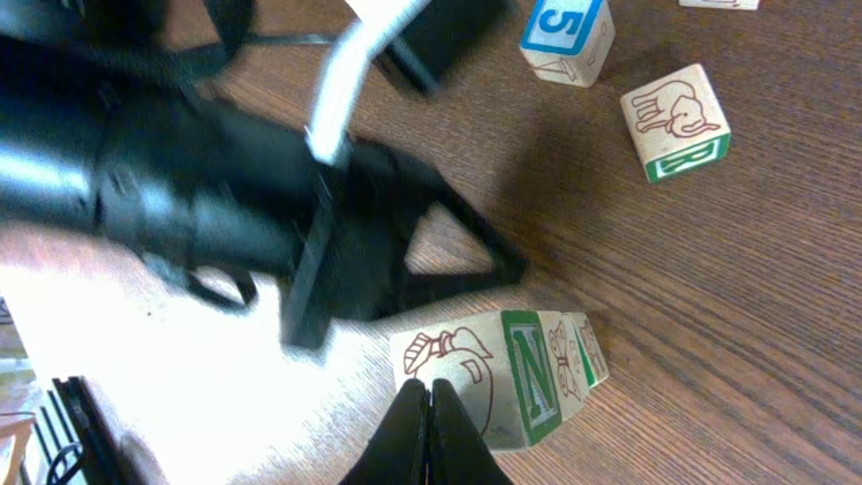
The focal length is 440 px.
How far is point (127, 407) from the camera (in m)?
0.379
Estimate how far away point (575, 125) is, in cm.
21.7
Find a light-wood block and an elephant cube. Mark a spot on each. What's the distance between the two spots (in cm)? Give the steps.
Light-wood block: pixel (570, 33), depth ≈ 19.3 cm
Elephant cube: pixel (671, 109), depth ≈ 16.7 cm
Offset across the image ≈ 5.2 cm
Depth offset = 19.3 - 16.7 = 2.6 cm
Total distance = sqrt(offset across the image^2 + depth offset^2) = sqrt(5.2^2 + 2.6^2) = 5.8 cm
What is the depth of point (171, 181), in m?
0.123
